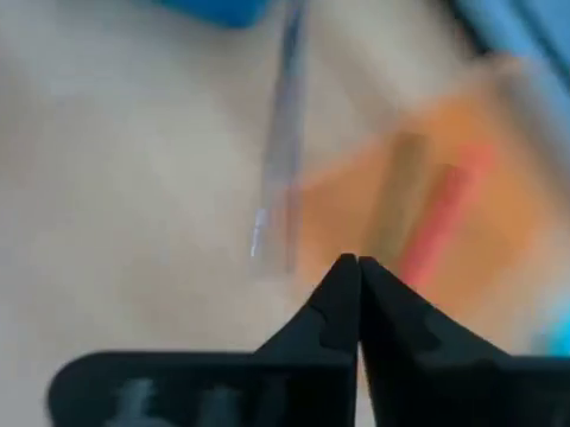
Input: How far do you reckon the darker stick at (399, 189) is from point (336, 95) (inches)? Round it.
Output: Somewhere around 4 inches.
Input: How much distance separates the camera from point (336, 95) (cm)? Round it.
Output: Maybe 33 centimeters.
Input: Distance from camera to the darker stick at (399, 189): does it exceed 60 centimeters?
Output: no
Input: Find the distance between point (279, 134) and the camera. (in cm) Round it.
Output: The depth is 32 centimeters.
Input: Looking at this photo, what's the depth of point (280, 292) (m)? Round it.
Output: Depth: 0.30 meters.
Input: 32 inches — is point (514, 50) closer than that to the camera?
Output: yes
